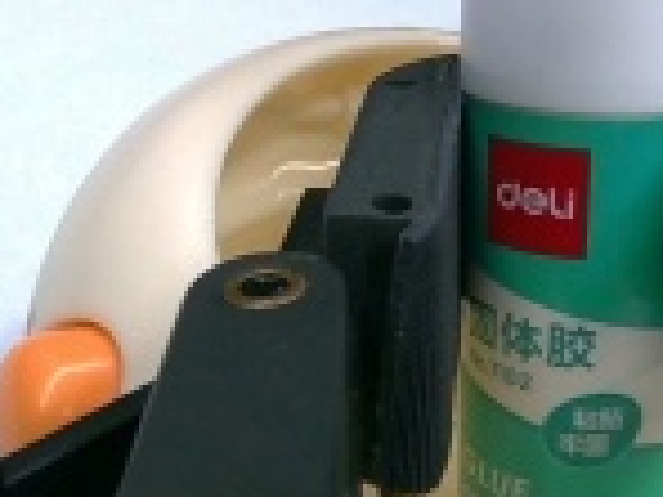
Nearer to camera: point (118, 311), or point (212, 96)?
=> point (118, 311)
From the camera, how far is point (24, 288)?
=> 20.8 centimeters
what is distance of point (436, 158) to the camera
=> 8.2 centimeters
Where along the depth axis is point (593, 257), counting from the camera?
=> 8.1 centimeters
Looking at this photo, what's the depth of point (315, 127)?
=> 11.3 centimeters
What's the camera depth reading for point (562, 235)?
=> 8.1 centimeters
Could you work out the distance between point (212, 96) and point (24, 288)?
=> 11.3 centimeters
